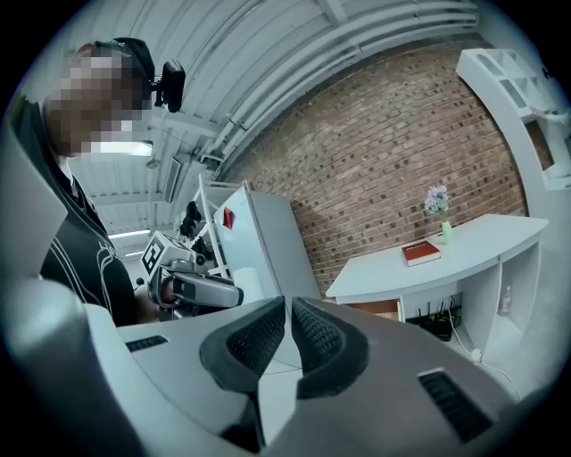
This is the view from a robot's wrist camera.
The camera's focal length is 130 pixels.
1. So how far is the surface at <193, 186> from the surface at <318, 172>?
[A] 867cm
[B] 1657cm
[C] 237cm
[D] 453cm
C
2. The surface at <318, 172> or the surface at <384, 159>: which one is nearer the camera?
[A] the surface at <384, 159>
[B] the surface at <318, 172>
A
3. Which object has the greater depth, the surface at <405, 245> or the surface at <327, 168>?
[A] the surface at <405, 245>
[B] the surface at <327, 168>
B
4. Figure out whether the surface at <225, 150> or the surface at <253, 226> is nearer the camera.
[A] the surface at <225, 150>
[B] the surface at <253, 226>
B
5. Give the 3D distance separating the surface at <405, 245> and the surface at <253, 226>.
[A] 119cm
[B] 508cm
[C] 246cm
A
6. How far from the camera would you say the surface at <193, 186> is?
[A] 354cm
[B] 226cm
B
7. How long would a straight line from the surface at <384, 159> to the surface at <327, 168> be?
[A] 52cm
[B] 30cm
[C] 10cm
[D] 17cm
A
